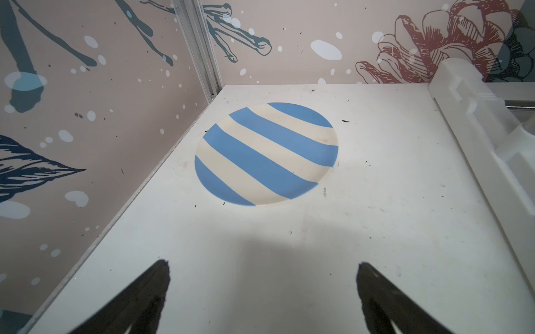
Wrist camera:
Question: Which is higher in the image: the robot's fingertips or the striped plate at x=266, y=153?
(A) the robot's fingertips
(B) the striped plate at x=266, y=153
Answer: (B) the striped plate at x=266, y=153

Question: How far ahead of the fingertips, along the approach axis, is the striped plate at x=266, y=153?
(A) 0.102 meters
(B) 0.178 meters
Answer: (B) 0.178 meters

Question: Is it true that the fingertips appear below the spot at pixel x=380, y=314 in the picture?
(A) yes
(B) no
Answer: (B) no

